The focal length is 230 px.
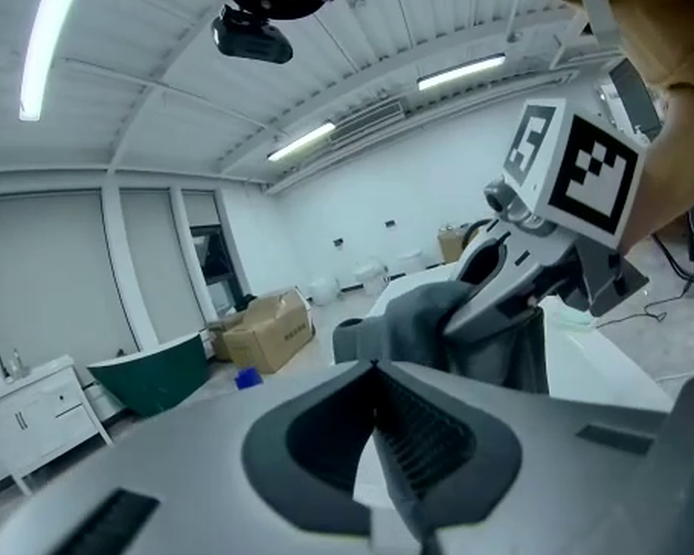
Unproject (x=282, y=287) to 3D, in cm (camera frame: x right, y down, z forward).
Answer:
(-125.3, 20.4, 449.3)

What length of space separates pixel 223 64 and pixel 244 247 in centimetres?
283.4

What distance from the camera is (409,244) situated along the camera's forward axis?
409.6cm

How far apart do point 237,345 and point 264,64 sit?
285.3cm

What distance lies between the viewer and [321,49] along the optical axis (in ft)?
5.52

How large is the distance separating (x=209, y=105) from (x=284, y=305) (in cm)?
241.2

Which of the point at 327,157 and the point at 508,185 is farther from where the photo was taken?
the point at 327,157

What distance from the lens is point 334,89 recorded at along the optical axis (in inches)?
91.19

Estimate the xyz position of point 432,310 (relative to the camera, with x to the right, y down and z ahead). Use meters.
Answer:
(0.070, 0.028, 0.183)

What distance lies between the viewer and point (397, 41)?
5.661ft

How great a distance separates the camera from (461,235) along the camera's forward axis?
10.121 ft

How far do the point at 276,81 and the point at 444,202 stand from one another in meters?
3.14

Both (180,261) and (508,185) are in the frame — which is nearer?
(508,185)

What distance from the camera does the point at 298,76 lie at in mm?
2011

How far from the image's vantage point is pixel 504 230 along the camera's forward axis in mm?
158

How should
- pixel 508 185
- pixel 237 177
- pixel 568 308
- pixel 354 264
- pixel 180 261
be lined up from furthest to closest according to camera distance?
pixel 354 264, pixel 237 177, pixel 180 261, pixel 568 308, pixel 508 185

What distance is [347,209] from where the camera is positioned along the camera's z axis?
4339 mm

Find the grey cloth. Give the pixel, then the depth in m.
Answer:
[411,316], 0.187 m
